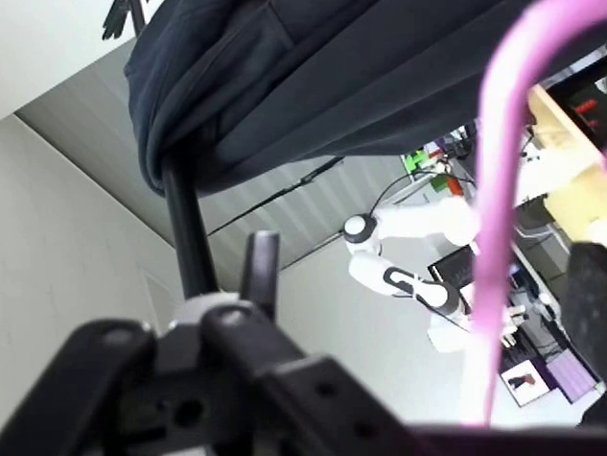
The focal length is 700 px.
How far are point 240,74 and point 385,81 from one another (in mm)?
117

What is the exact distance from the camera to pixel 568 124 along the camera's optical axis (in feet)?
6.689

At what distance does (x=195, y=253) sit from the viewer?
17.61 inches

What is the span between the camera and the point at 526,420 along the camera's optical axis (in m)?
4.342

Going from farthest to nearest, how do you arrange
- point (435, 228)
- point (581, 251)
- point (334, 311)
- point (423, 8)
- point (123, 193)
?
1. point (334, 311)
2. point (123, 193)
3. point (435, 228)
4. point (423, 8)
5. point (581, 251)

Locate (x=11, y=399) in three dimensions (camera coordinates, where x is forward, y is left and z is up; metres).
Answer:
(2.322, 0.954, -0.560)

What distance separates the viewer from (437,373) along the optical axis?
4.478 meters

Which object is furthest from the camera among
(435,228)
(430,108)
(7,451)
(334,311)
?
(334,311)

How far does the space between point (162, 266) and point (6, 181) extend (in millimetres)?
1327

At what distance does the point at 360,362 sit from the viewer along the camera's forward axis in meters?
4.658

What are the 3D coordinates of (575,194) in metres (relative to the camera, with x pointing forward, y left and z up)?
(2.366, -0.911, 0.114)

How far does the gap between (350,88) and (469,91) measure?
0.098m

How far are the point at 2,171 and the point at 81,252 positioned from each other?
1.736 feet

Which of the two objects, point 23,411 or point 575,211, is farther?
point 575,211

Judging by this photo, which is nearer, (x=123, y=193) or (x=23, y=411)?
(x=23, y=411)

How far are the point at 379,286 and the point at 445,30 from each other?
6.405ft

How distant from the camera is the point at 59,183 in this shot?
3.572m

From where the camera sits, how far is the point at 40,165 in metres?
3.471

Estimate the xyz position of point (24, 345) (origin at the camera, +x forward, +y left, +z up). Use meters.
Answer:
(2.552, 1.007, -0.421)

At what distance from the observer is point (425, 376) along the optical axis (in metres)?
4.488

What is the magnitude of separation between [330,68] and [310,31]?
3.7 cm

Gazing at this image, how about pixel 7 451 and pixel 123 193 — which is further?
pixel 123 193

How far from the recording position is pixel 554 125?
2135 mm
